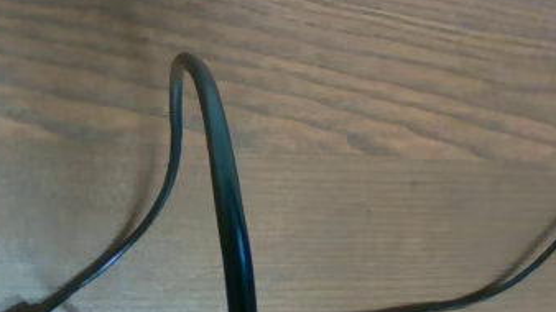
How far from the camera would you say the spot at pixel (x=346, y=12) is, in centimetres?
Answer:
34.1
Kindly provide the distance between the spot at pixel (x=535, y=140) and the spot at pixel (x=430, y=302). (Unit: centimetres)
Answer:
14.1
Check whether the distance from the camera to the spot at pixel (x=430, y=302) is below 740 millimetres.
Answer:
yes
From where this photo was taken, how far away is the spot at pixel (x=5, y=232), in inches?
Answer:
10.1
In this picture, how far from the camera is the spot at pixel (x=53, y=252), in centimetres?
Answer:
26.3
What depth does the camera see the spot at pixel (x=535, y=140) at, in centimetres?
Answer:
38.8
